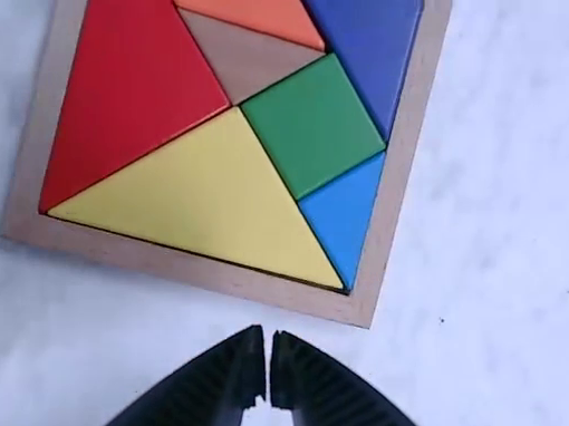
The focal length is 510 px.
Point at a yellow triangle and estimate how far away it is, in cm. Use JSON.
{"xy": [206, 194], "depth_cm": 17.1}
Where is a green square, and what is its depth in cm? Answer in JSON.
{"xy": [310, 122], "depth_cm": 17.1}
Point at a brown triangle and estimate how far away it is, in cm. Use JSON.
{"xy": [249, 60], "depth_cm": 16.6}
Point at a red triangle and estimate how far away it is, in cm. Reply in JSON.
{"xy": [142, 86], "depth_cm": 16.7}
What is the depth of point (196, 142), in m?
0.17
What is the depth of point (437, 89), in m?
0.17
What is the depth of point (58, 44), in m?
0.16
